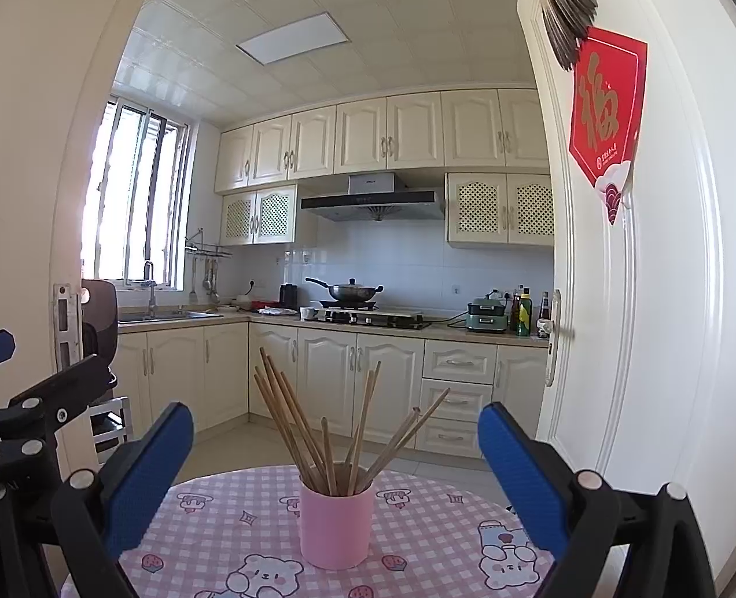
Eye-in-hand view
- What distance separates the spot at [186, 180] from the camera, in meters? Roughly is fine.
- Estimated at 2.4 m.
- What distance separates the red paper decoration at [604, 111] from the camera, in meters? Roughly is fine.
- Estimated at 0.5 m.
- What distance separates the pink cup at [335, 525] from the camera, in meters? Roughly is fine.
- Estimated at 0.3 m.
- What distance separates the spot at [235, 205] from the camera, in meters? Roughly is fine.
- Estimated at 2.7 m.
